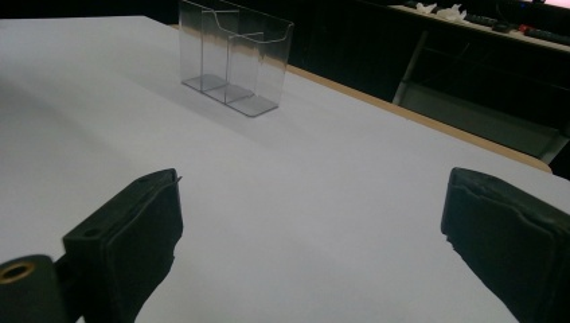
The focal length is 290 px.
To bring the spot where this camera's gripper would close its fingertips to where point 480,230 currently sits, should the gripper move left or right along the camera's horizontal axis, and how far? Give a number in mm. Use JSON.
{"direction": "right", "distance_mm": 42}

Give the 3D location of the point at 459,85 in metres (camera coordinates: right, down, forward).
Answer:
(0.944, -0.410, 1.569)

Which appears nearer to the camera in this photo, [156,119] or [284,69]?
[156,119]

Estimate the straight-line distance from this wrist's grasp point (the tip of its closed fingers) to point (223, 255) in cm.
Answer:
10.2

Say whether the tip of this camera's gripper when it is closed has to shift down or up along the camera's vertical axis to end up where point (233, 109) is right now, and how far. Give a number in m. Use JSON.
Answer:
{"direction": "up", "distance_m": 0.069}

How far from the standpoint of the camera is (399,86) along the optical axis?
64.33 inches

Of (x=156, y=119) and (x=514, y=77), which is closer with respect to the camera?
(x=156, y=119)

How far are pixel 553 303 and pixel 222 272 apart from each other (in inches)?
6.01

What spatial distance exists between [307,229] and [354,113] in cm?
24.2

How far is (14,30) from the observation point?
1.394 ft

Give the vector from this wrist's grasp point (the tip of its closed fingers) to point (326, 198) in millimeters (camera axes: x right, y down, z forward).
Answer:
(27, 25, 137)

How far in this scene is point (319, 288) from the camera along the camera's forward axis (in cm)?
17.9

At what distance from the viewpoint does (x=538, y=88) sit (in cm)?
141.2

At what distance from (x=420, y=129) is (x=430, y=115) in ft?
4.722

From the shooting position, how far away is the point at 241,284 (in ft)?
0.561

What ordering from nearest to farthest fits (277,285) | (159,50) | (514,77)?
1. (277,285)
2. (159,50)
3. (514,77)

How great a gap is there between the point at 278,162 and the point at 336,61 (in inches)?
64.03

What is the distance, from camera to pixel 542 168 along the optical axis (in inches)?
16.22

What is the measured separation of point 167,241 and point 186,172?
0.170m

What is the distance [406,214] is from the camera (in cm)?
25.1

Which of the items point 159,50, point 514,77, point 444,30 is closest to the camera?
point 159,50

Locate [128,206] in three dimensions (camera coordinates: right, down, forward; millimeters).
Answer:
(-37, 11, 68)

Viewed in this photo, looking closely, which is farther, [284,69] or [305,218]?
[284,69]

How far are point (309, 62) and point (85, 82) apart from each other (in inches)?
57.33

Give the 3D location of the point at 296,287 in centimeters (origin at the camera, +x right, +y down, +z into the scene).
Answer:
(0.7, 7.6, 17.6)

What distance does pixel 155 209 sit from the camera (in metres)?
0.074

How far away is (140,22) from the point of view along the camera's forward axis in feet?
1.931
